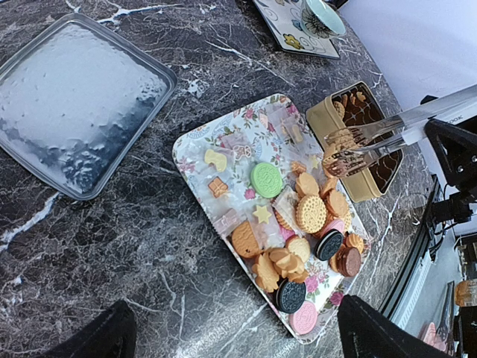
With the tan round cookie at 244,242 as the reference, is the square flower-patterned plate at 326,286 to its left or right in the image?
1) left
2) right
2

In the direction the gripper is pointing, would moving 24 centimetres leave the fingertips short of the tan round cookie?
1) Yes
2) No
2

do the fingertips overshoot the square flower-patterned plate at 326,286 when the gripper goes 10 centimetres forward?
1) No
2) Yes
1

